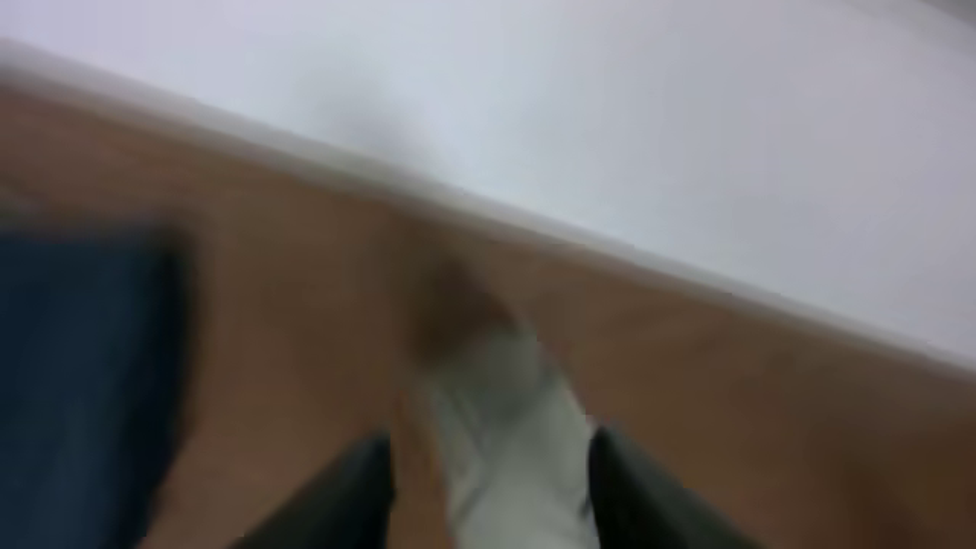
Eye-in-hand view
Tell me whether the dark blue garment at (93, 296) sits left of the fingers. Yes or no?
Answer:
Yes
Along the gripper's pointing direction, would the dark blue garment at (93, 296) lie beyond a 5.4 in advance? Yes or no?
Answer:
Yes
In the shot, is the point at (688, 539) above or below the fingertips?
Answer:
Below
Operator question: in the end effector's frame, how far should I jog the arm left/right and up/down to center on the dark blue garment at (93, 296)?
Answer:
Left by 12.9 in and down by 4.8 in
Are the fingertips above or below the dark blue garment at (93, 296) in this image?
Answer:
Below
